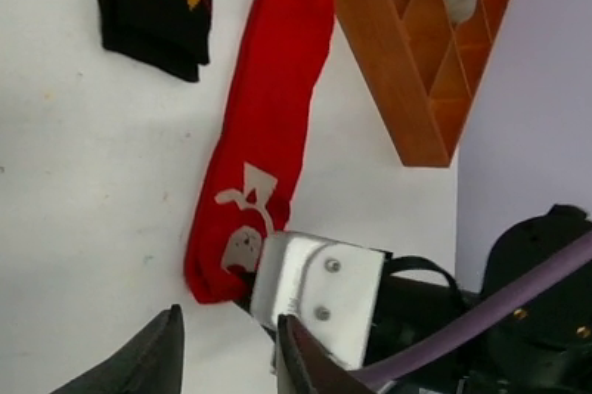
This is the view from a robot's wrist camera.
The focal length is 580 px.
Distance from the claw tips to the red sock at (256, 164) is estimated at 256 mm.
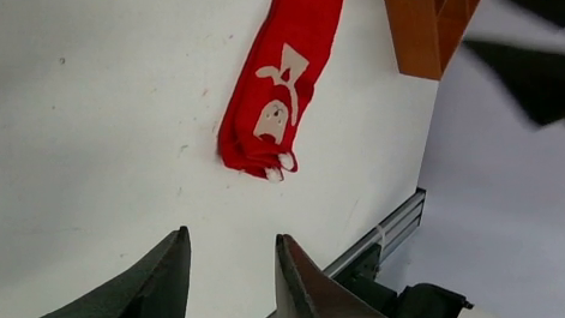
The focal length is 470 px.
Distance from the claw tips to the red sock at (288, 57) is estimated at 235 mm.
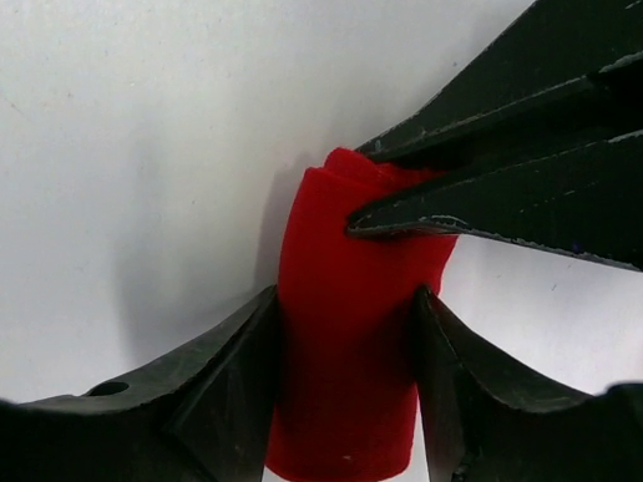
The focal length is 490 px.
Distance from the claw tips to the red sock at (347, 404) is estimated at 32 mm.
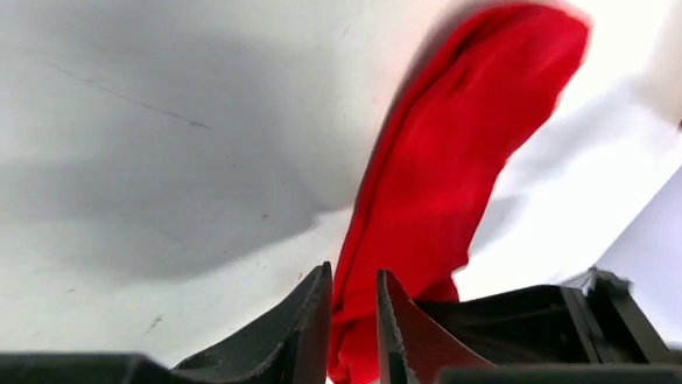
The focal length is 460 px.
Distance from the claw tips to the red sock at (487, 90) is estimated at 81 mm.
